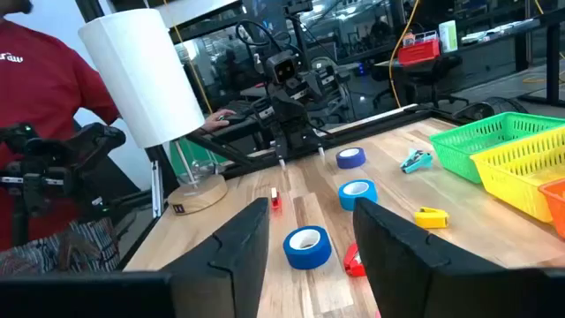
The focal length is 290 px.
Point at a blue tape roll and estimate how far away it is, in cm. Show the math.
Position in the image: (306, 246)
Endpoints: (286, 254), (328, 240)
Span in the image = sqrt((328 - 286)^2 + (254 - 240)^2) = 44 px
Physical span ≈ 5.7 cm
Distance = focal length * physical span / span in the image = 290 * 5.7 / 44 = 37.6 cm
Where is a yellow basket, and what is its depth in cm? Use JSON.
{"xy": [521, 164], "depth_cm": 39.6}
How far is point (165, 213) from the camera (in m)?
0.684
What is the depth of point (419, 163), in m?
0.518
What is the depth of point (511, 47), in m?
3.489
